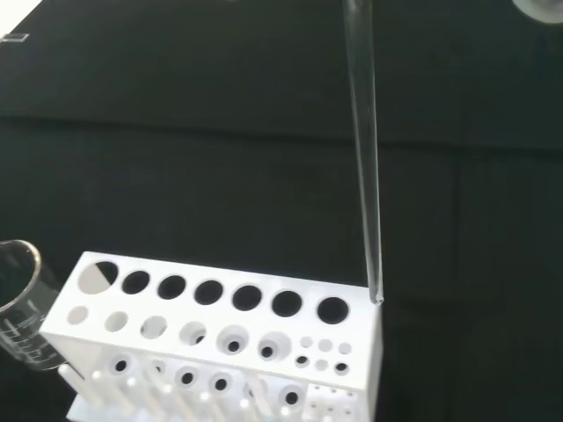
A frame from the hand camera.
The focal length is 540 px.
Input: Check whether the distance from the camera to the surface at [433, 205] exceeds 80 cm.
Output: No
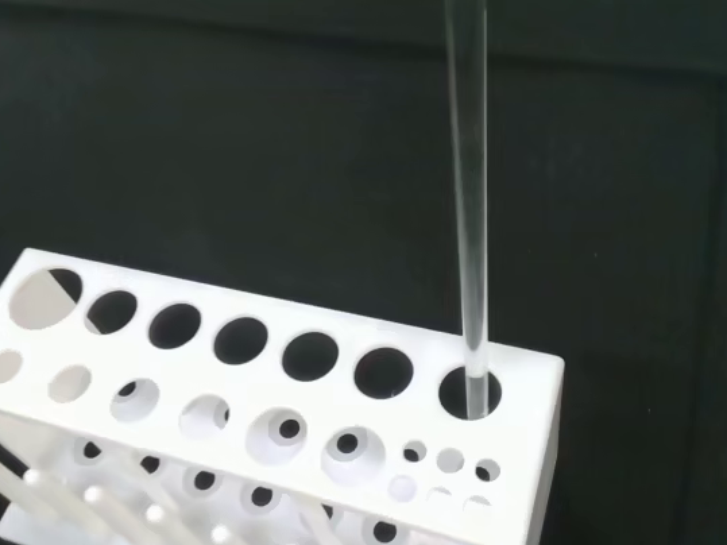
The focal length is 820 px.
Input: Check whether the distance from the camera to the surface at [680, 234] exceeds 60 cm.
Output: No
